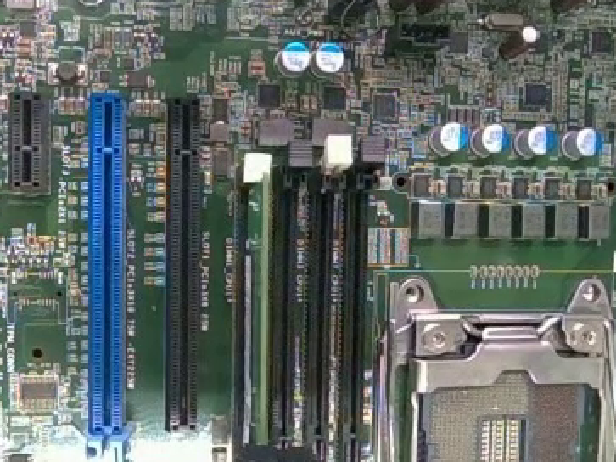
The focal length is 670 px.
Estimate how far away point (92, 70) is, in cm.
18.3
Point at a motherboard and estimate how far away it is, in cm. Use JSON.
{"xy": [60, 240], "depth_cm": 18.4}
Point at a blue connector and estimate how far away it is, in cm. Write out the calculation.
Position in the image: (106, 106)
Edge pixels: (106, 94), (106, 445)
Apparent size = 445 - 94 = 351 px
True size ~ 9.4 cm
Distance from the camera = focal length * true size / apparent size = 670 * 9.4 / 351 = 17.9 cm
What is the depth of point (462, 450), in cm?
19.8
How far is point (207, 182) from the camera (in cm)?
18.8
